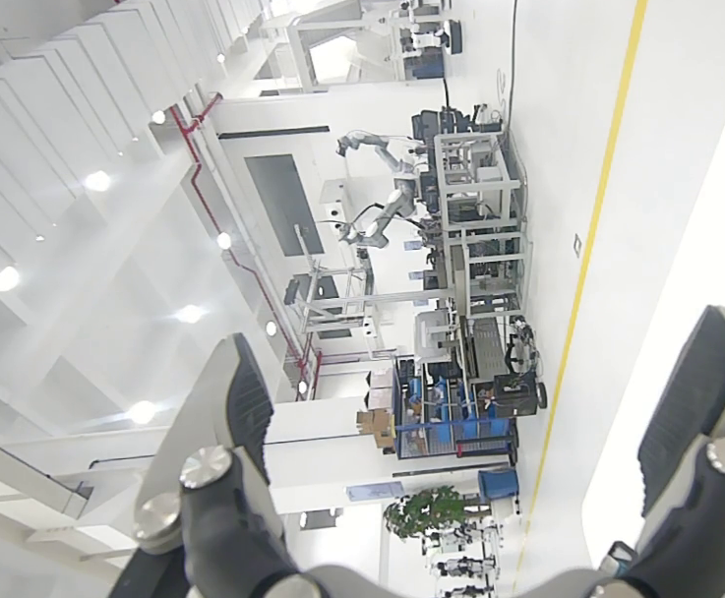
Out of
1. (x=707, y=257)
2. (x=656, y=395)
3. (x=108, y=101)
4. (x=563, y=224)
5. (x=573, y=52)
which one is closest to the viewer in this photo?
(x=707, y=257)

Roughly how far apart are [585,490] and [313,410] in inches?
198.42

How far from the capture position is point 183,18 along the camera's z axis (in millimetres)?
7437

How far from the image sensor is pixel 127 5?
21.915ft

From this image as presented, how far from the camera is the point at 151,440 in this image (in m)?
7.63

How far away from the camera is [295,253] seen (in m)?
10.20

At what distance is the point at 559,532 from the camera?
373.1 centimetres

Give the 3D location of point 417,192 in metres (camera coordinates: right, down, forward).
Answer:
(0.607, -1.080, 4.467)

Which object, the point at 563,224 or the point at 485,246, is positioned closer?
the point at 563,224

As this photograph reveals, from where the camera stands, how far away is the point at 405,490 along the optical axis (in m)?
6.49

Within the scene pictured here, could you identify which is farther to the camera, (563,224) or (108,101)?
(108,101)

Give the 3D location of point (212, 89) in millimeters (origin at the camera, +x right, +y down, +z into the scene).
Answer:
(-2560, -3808, 8887)

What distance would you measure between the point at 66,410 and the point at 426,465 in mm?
5552

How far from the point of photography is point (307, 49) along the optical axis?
7.95 metres

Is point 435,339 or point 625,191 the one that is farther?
point 435,339

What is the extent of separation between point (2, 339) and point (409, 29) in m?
7.70

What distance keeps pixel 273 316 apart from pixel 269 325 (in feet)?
0.83

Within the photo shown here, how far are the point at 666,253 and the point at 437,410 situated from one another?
4.85m

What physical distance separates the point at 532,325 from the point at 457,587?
595.4 centimetres

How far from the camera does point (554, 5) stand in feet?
8.81

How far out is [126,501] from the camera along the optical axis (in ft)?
23.21

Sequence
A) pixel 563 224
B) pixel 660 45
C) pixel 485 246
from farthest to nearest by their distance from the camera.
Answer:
pixel 485 246 → pixel 563 224 → pixel 660 45

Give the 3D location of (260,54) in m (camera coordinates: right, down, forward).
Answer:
(-1.744, -4.527, 8.832)
